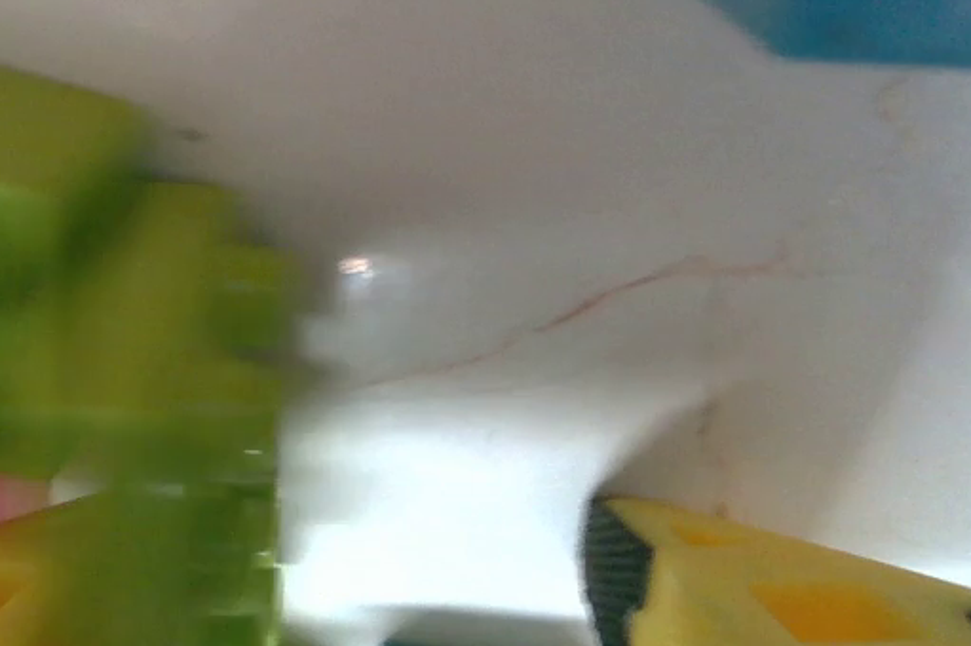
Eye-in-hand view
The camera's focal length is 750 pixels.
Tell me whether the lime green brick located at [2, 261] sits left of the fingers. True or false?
true
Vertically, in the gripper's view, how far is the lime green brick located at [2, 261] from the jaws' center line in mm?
Shift 46 mm up to line up.
